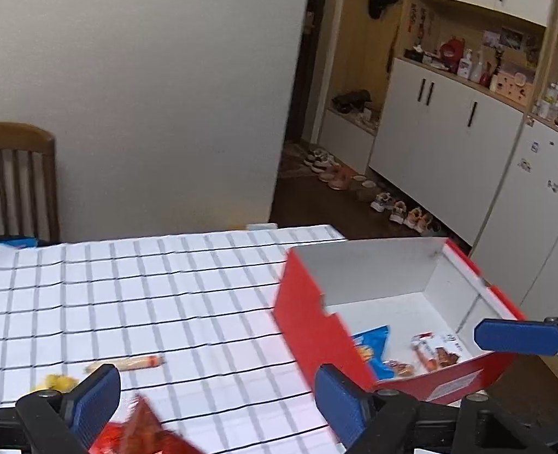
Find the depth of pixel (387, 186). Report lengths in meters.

2.798 m

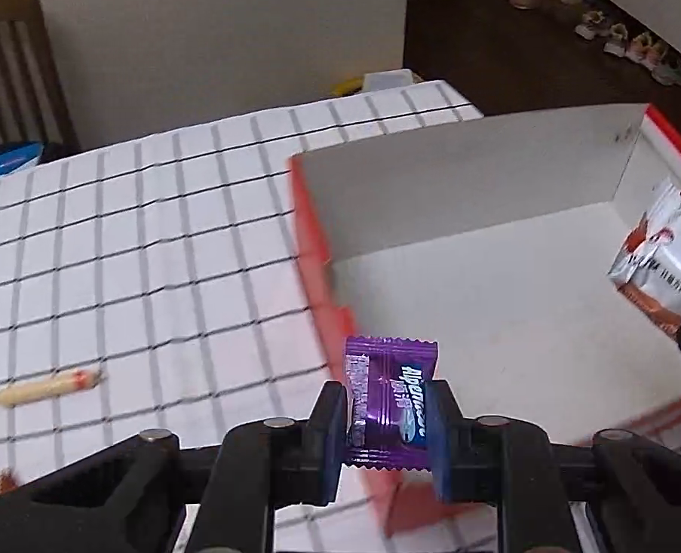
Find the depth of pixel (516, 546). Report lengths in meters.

0.064 m

